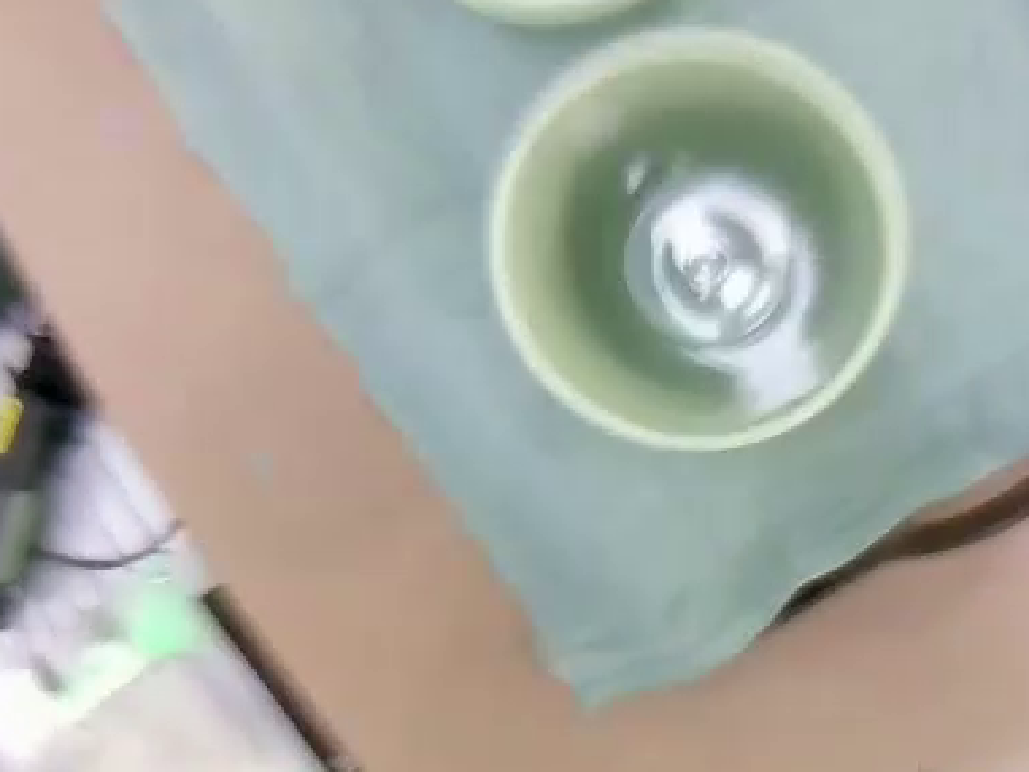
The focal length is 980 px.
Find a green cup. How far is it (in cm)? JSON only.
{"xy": [700, 219], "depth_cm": 34.7}
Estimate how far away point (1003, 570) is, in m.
0.377
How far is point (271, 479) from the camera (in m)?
0.400
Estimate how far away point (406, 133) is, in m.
0.347
